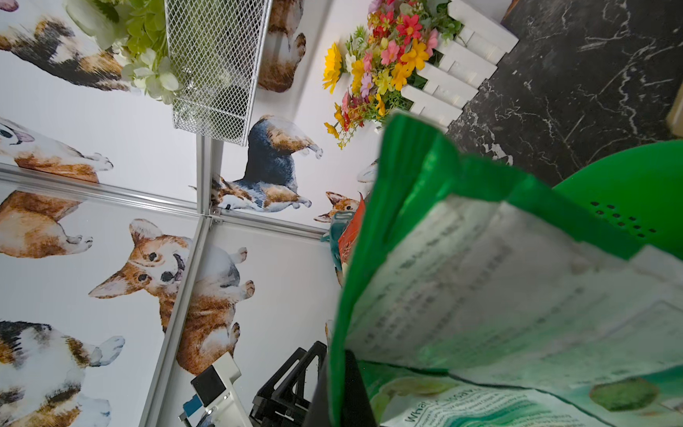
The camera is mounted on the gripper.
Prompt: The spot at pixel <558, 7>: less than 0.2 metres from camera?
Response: No

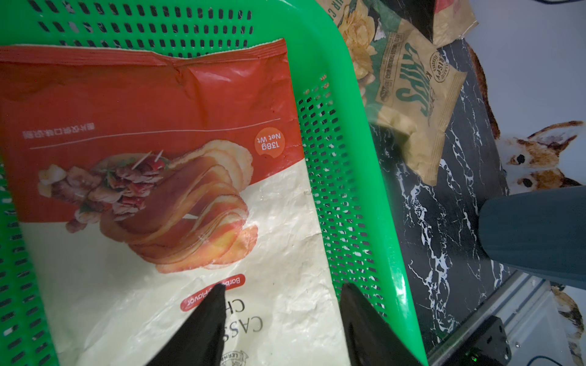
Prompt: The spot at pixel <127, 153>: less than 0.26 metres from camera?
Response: Yes

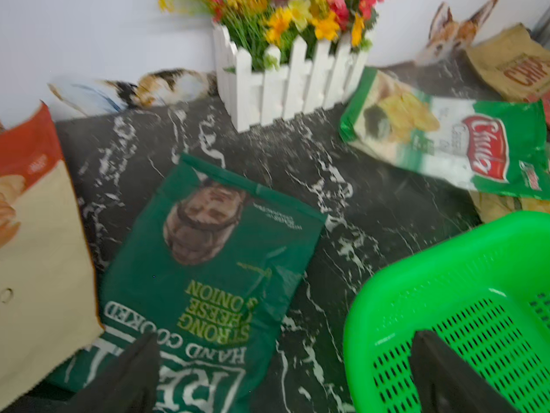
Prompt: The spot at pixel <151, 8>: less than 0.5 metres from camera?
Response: Yes

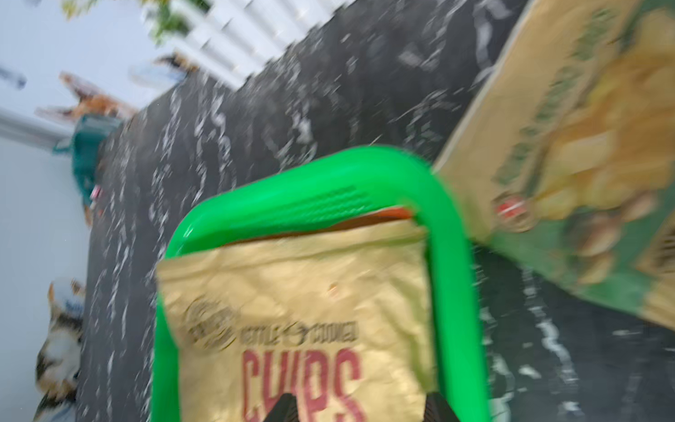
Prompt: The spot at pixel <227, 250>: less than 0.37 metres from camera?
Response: Yes

